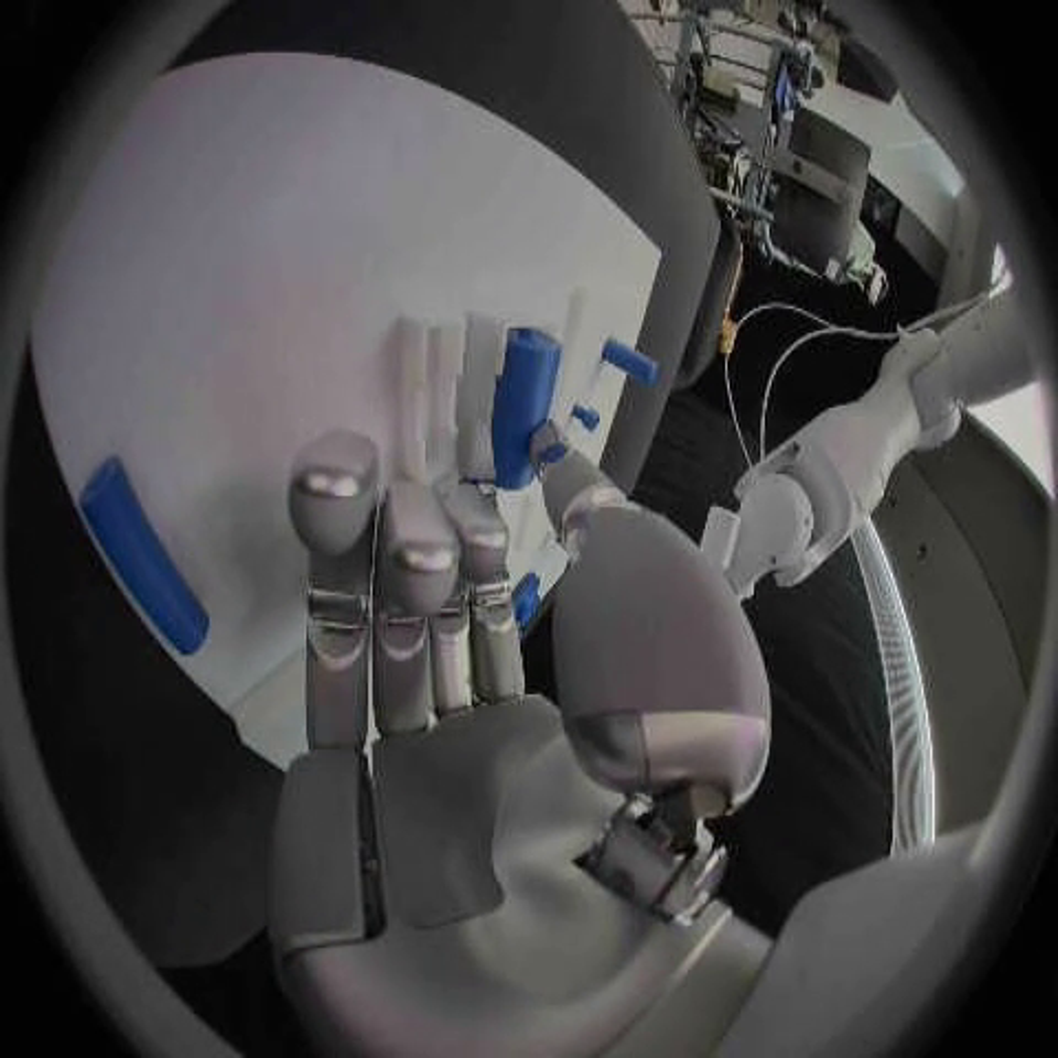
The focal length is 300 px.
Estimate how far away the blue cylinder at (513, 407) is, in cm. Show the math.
True span ~ 2.2 cm
Opposite edges: (495, 403), (546, 415)
Span in the image = sqrt((546 - 495)**2 + (415 - 403)**2) = 52 px
Distance from the camera = focal length * true span / span in the image = 300 * 2.2 / 52 = 12.7 cm
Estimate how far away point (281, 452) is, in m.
0.072
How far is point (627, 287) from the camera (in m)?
0.203
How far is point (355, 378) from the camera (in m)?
0.083
